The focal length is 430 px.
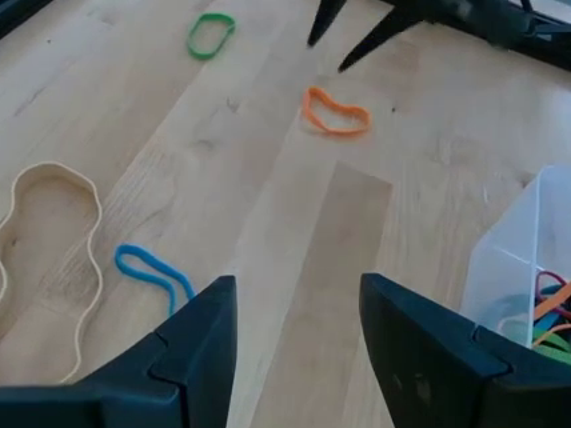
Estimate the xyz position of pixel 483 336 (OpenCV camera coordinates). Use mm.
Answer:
(32, 20, 73)

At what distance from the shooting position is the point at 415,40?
48.8cm

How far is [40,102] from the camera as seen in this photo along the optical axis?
31.8 cm

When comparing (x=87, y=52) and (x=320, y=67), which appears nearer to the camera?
(x=87, y=52)

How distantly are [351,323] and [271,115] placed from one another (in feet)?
0.611

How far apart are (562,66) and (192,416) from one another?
0.604 m

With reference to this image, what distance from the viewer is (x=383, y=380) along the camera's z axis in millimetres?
93

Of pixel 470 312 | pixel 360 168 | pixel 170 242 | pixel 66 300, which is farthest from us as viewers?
pixel 360 168

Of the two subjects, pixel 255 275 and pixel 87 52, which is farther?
pixel 87 52

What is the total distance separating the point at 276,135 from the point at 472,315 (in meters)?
0.197

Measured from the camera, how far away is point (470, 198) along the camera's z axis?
1.210 ft

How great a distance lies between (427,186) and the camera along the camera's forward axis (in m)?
0.366

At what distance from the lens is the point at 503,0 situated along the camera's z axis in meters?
0.270

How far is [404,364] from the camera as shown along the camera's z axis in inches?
3.24

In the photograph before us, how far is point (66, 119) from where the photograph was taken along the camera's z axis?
31.6 cm

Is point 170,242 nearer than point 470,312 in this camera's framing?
Yes

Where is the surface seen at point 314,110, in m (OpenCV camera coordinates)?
(0.025, -0.092, 0.386)

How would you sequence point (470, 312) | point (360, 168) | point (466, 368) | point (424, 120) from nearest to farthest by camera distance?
point (466, 368), point (470, 312), point (360, 168), point (424, 120)

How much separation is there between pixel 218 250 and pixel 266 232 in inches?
1.46

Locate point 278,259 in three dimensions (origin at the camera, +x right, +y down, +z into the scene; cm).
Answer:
(-0.6, 3.1, 29.2)

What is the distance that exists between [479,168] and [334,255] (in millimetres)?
177

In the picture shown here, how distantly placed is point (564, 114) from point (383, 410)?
39.1 cm

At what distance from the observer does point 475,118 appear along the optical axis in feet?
1.421
